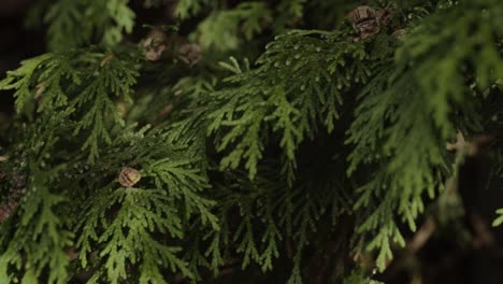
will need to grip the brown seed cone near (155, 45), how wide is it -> 11 mm.
